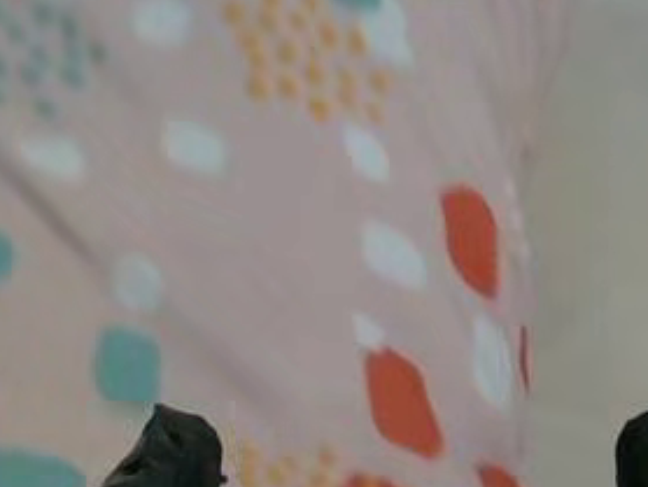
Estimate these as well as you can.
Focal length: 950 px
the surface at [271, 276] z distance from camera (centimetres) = 25
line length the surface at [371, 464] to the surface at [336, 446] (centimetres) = 1
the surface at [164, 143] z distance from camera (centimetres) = 27
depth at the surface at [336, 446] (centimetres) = 23
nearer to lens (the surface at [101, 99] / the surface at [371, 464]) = surface at [371, 464]
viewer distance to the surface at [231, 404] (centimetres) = 22
